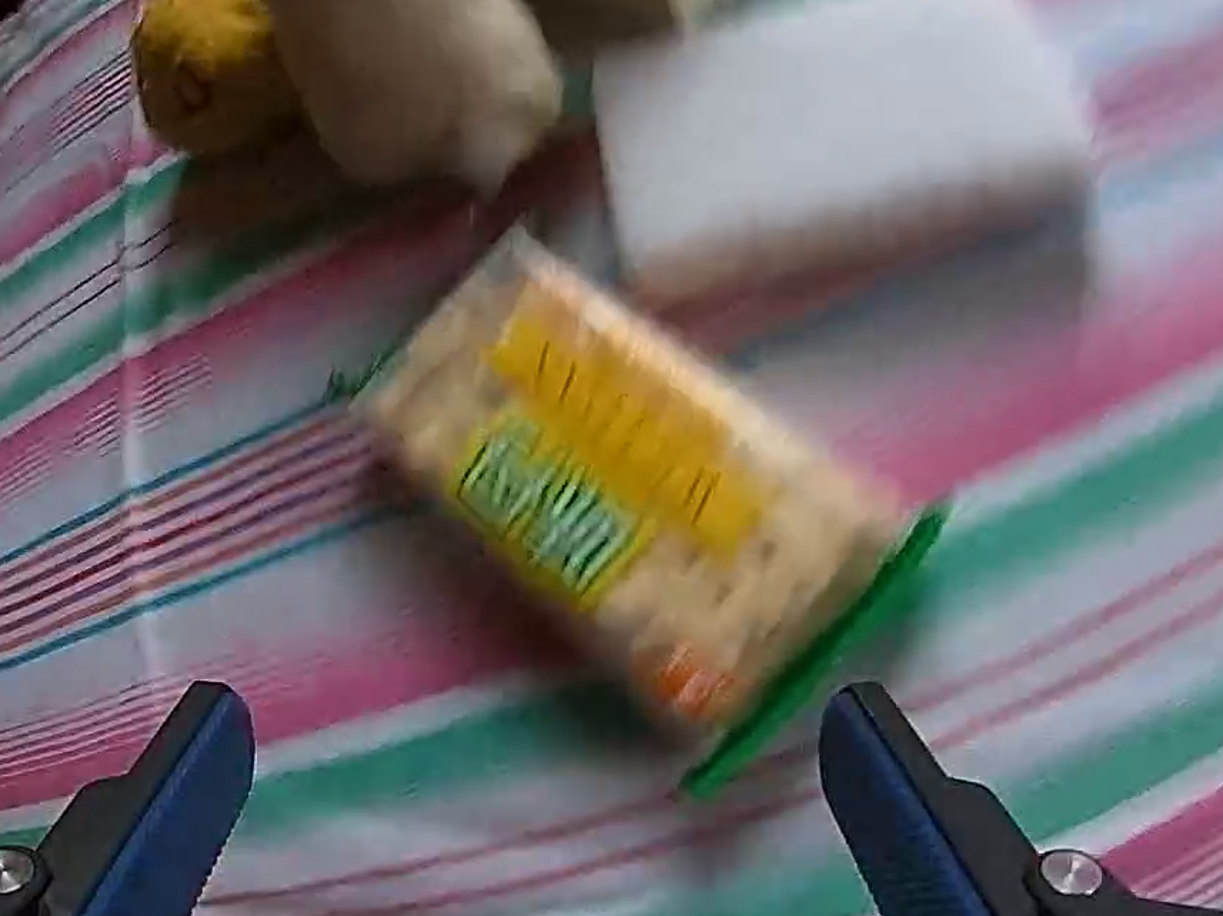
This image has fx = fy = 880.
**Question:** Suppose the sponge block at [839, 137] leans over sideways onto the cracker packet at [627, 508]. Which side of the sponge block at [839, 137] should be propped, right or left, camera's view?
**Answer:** left

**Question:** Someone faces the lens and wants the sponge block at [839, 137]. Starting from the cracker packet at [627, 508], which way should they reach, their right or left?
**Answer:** left

